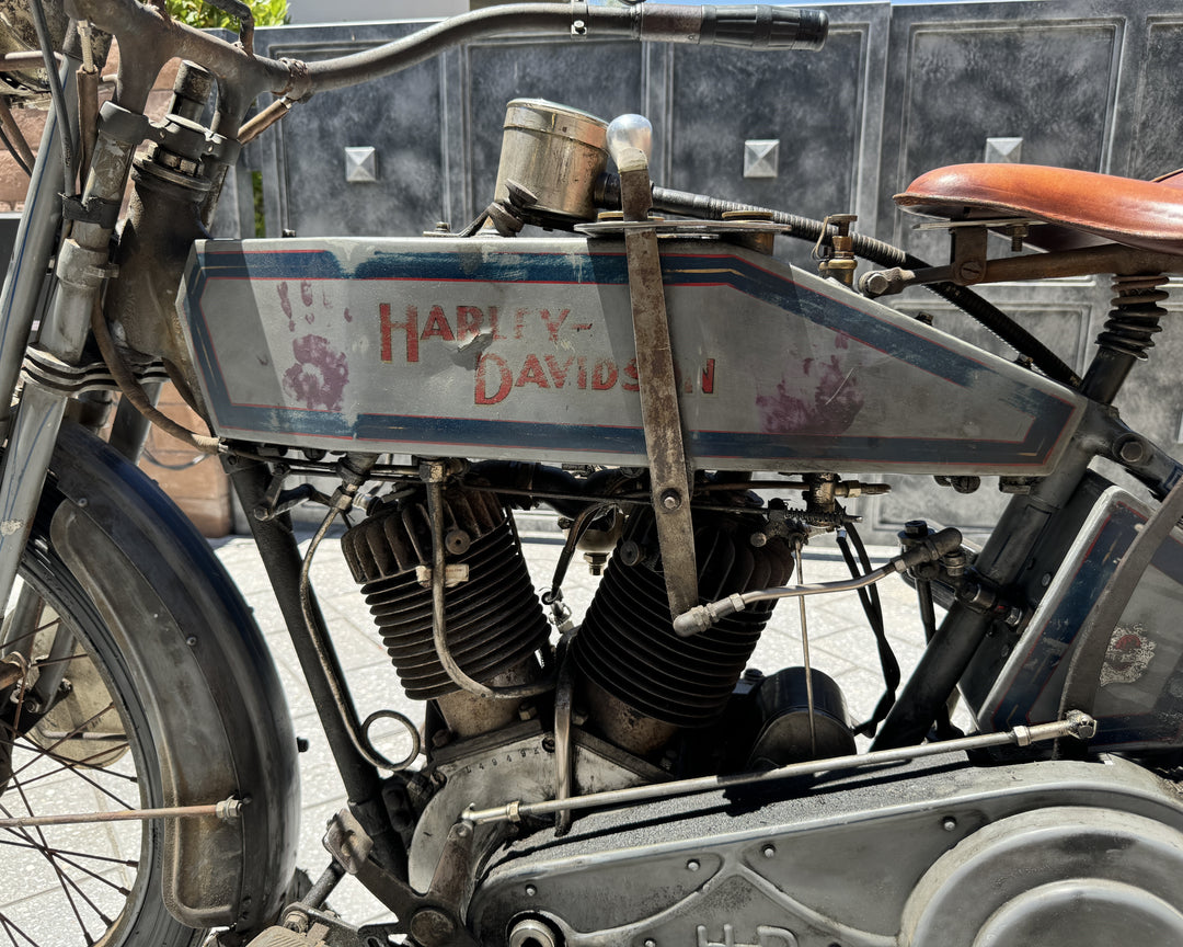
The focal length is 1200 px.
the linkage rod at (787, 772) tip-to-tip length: 44.0 centimetres
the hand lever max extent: 31.9 centimetres
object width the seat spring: 3.7 centimetres
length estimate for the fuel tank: 59.2 centimetres
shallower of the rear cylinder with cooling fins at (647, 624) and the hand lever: the hand lever
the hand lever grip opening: 2.3 centimetres
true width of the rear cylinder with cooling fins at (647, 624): 12.9 centimetres
